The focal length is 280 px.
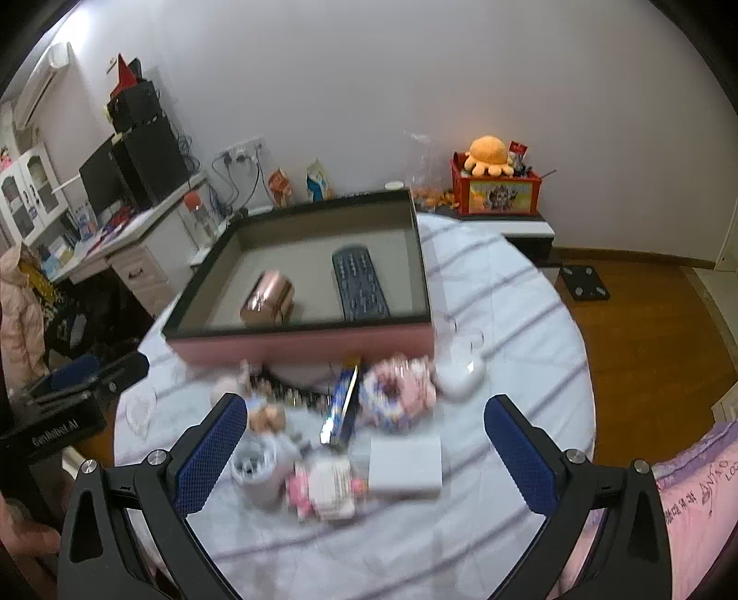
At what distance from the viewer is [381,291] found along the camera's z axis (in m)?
0.292

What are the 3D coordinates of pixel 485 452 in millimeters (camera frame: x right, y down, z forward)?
(90, 100, 180)

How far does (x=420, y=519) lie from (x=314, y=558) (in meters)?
0.081

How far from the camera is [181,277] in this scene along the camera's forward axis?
3.345 ft

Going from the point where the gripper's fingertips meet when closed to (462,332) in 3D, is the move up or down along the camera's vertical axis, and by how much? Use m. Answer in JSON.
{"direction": "up", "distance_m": 0.022}

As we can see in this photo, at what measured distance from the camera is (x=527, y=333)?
24.1cm

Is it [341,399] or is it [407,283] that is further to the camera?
[407,283]

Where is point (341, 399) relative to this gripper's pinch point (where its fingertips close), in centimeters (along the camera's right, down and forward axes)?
(-1.9, 2.8, 8.9)

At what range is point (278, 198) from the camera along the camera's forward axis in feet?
3.651

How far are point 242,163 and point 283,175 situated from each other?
0.218m

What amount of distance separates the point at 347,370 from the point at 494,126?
45.51 inches

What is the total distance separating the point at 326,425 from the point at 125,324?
75.85 inches

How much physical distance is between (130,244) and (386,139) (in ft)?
3.598

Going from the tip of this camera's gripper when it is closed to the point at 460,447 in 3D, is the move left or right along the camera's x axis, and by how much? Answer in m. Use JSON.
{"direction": "right", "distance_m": 0.071}

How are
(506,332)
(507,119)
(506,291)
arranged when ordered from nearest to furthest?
(506,332) < (506,291) < (507,119)

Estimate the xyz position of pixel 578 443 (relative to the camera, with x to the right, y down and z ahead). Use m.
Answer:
(0.170, 0.100, 0.161)

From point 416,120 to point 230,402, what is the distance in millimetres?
1163

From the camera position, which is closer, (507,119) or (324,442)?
(324,442)

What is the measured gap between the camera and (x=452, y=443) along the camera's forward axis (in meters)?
0.191

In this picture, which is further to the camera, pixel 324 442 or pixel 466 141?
pixel 466 141

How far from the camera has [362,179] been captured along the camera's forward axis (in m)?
1.127

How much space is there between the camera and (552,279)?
3.126ft

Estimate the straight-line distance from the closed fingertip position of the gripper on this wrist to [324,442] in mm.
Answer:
94

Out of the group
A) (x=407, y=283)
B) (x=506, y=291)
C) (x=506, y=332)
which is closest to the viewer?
(x=506, y=332)

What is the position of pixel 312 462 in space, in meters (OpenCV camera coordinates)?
(-0.041, 0.114, 0.201)

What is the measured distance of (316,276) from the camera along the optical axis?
34.9 centimetres

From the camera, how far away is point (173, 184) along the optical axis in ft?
3.115
